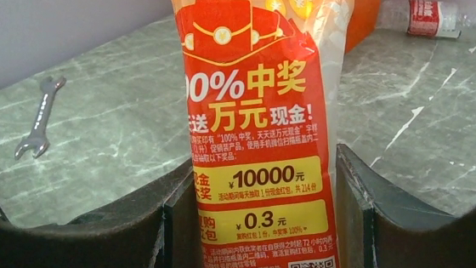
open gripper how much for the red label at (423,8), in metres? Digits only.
0.046

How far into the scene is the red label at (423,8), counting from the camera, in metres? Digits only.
0.605

